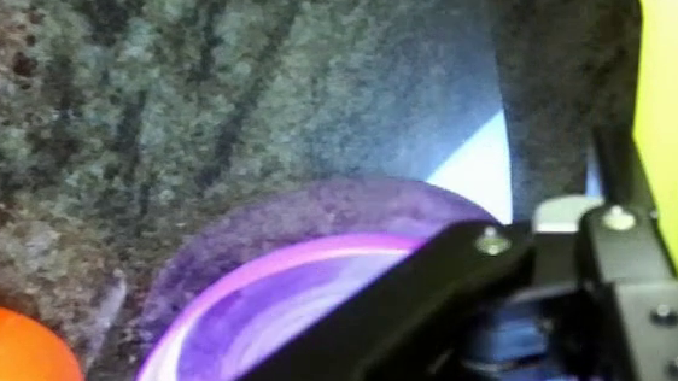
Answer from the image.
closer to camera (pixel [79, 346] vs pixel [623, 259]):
pixel [623, 259]
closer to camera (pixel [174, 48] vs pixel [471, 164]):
pixel [174, 48]
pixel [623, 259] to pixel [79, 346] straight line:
33cm
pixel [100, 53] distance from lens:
31cm
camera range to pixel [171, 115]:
33cm
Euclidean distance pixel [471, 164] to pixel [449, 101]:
3cm
